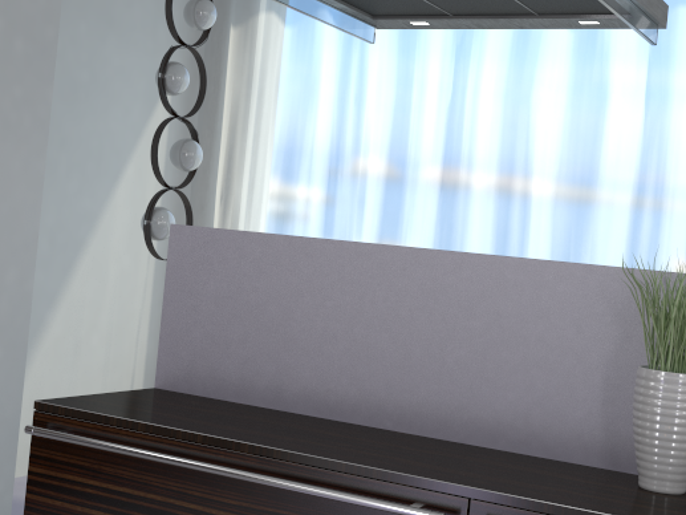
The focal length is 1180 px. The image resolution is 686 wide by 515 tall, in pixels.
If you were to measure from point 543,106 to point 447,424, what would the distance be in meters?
3.29

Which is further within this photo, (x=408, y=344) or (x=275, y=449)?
(x=408, y=344)

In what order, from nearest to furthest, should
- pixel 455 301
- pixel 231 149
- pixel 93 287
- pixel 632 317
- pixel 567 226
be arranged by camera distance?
pixel 632 317 < pixel 455 301 < pixel 567 226 < pixel 93 287 < pixel 231 149

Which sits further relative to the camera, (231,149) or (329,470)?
(231,149)

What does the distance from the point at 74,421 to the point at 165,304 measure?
1.81 feet

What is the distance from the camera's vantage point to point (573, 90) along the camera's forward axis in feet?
18.6

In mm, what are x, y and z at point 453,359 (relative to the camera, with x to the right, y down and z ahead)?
(260, 239, 2790)

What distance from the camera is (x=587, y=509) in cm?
216

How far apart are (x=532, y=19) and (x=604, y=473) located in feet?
5.18

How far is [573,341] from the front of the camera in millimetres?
2658

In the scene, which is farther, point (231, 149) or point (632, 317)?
point (231, 149)

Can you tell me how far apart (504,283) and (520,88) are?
3.27 metres

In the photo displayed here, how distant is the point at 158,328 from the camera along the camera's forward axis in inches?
262

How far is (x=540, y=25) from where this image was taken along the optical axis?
145 inches

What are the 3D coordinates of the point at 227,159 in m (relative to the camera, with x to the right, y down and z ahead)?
(-0.65, -0.55, 6.58)

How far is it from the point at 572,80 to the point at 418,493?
374 centimetres

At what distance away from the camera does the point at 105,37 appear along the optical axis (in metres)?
6.01

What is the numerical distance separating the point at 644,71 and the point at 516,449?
3.26m

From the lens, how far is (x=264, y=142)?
6509 millimetres

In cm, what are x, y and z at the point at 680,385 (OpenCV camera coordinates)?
(67, 25, 236)

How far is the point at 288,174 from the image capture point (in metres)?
6.43

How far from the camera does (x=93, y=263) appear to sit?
6.10 metres

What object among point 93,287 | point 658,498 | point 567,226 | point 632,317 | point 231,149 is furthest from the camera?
point 231,149
